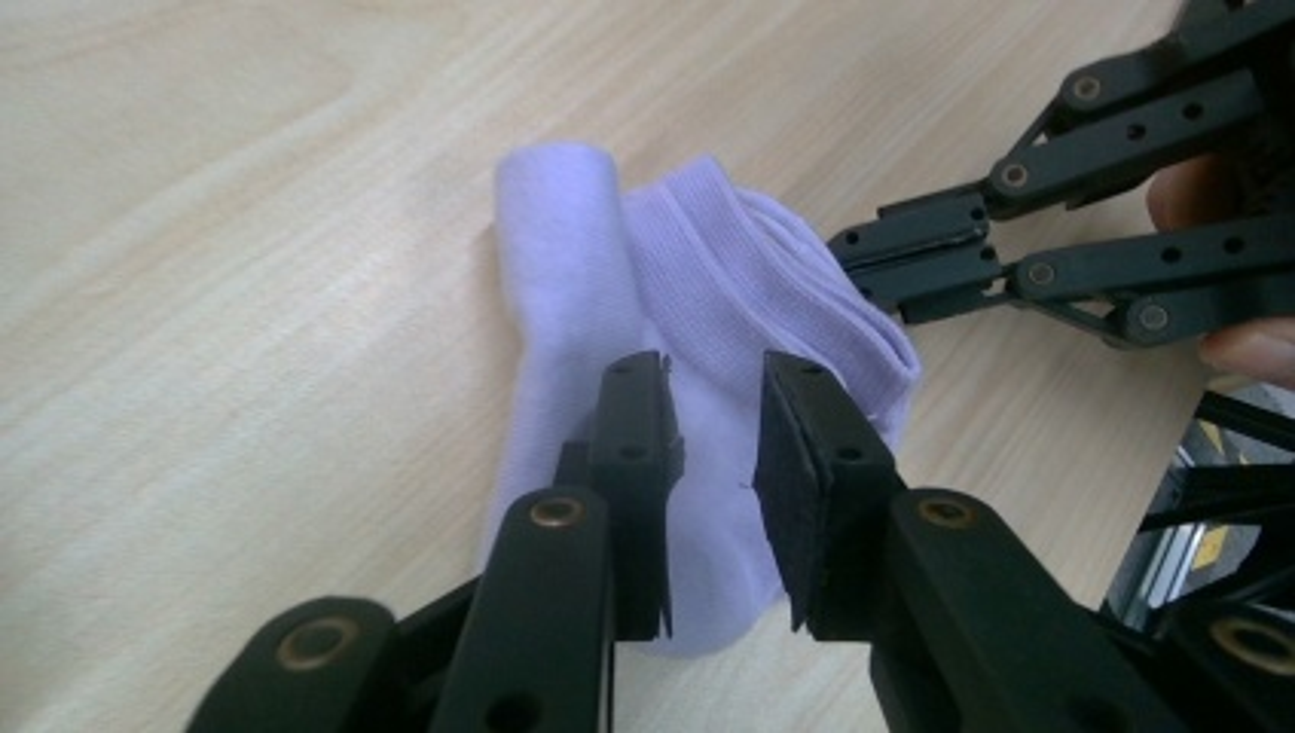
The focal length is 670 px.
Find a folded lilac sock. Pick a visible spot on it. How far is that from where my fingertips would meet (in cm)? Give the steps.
Where the fingertips would meet: pixel (704, 410), depth ~ 11.4 cm
Folded lilac sock: pixel (688, 261), depth ~ 11.8 cm
Ahead = object depth - fingertip depth = 11.8 - 11.4 = 0.4 cm
Right of the fingertips ~ -0.2 cm
Down from the fingertips ~ -2.6 cm
Total distance = sqrt(ahead**2 + right**2 + down**2) = sqrt(0.4**2 + (-0.2)**2 + (-2.6)**2) = 2.6 cm
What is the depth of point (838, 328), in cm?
11.7
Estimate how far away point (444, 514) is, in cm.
13.1
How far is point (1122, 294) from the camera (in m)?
0.139
